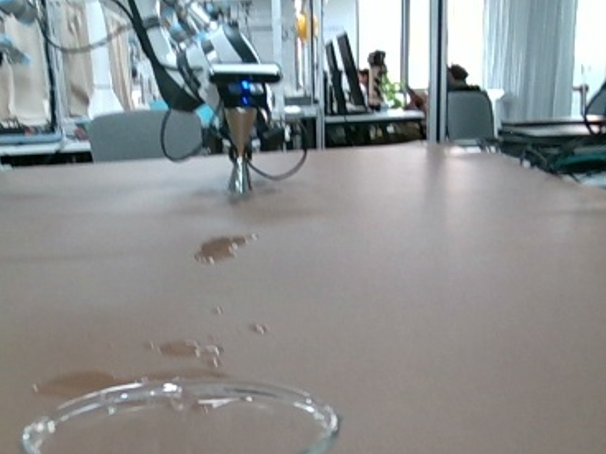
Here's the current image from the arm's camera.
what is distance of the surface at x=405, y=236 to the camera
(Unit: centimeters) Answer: It's 66.5 cm away.
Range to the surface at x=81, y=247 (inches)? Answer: It's 26.3 in away.
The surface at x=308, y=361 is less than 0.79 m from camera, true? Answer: yes
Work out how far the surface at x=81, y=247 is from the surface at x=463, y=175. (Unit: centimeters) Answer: Roughly 67.3 cm.
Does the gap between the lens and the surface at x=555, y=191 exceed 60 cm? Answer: yes
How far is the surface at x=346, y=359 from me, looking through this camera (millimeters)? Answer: About 359 mm.
